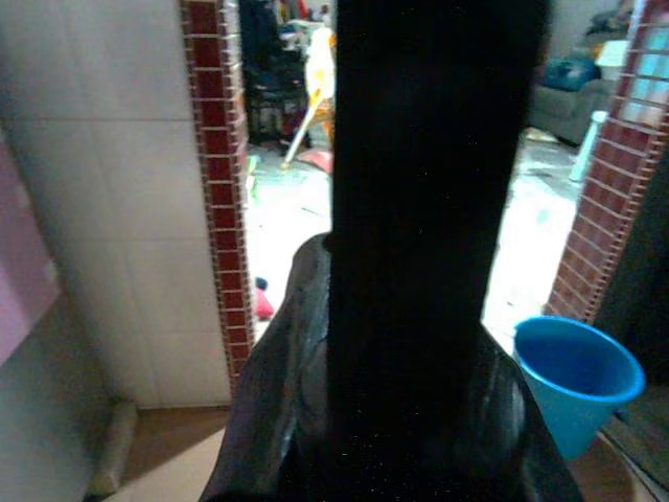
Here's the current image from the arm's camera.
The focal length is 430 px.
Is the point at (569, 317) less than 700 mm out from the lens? No.
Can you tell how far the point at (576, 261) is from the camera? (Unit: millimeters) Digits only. 1118
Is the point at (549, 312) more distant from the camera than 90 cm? Yes.
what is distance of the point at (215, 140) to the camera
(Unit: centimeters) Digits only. 75.6
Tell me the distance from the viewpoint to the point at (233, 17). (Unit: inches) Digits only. 29.3
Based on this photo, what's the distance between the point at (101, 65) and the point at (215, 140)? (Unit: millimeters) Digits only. 212
